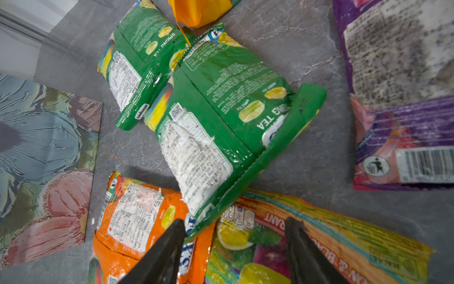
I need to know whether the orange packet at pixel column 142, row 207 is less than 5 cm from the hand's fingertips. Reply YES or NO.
NO.
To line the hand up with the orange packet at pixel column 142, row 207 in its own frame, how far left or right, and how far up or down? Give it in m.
0.086 m to the left, 0.040 m down.
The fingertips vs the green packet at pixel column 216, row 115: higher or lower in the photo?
Lower.
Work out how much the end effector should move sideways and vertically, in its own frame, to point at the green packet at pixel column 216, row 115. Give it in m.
0.010 m to the left, 0.047 m up.
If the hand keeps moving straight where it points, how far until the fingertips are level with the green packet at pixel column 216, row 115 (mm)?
50 mm.
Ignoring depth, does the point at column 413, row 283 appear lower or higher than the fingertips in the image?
Lower.
